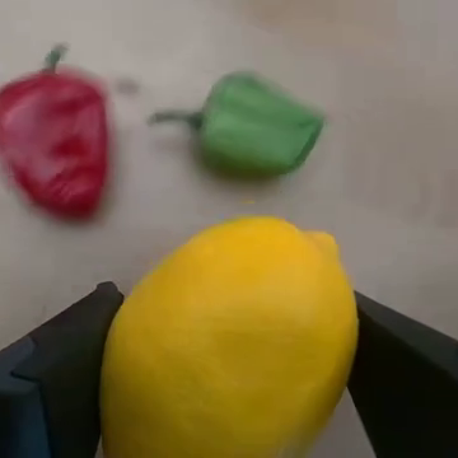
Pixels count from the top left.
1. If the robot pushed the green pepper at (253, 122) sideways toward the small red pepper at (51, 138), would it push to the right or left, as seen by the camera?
Left
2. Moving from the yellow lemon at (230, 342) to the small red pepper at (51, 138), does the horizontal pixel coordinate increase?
No
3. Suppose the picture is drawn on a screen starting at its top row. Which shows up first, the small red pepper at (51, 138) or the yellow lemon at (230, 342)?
The small red pepper
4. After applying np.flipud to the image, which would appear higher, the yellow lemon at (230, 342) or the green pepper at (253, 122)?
The yellow lemon
